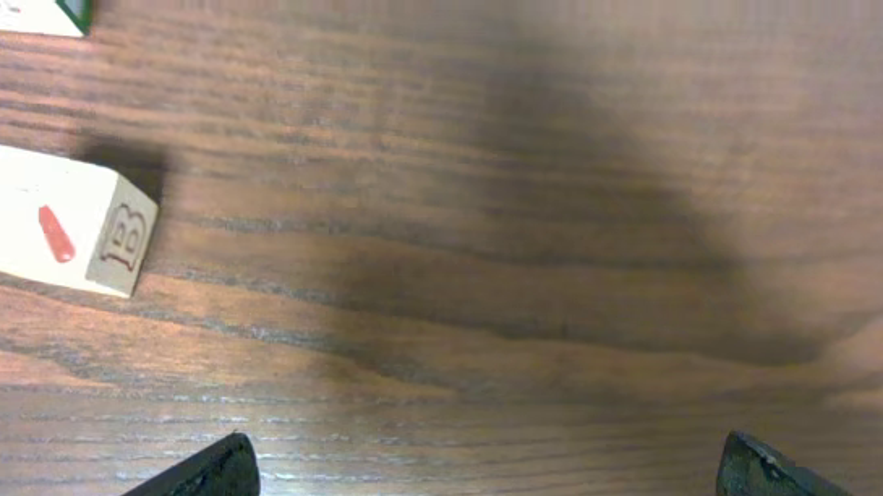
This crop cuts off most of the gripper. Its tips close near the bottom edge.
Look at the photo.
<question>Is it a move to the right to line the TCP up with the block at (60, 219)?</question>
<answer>nope</answer>
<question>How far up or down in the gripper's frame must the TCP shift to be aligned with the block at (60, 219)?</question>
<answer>3.0cm up</answer>
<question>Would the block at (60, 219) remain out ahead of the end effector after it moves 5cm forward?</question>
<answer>yep</answer>
